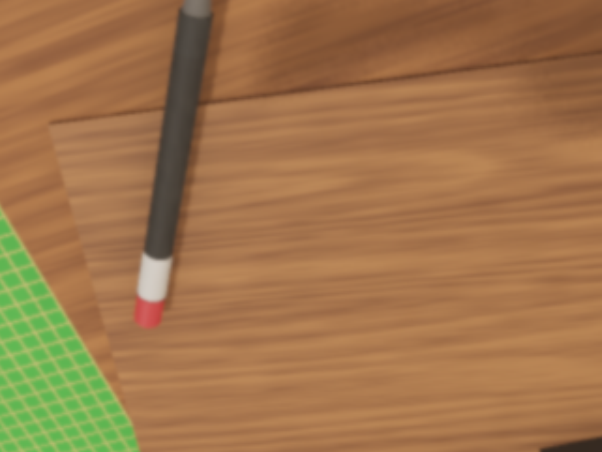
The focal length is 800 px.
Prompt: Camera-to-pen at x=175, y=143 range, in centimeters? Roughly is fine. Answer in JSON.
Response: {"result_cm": 21}

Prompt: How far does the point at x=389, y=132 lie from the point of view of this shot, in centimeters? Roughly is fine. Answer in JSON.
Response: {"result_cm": 22}

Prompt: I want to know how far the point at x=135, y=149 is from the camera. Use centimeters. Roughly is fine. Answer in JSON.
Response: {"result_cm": 22}

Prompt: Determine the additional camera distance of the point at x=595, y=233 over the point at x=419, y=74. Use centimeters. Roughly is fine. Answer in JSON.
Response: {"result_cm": 3}

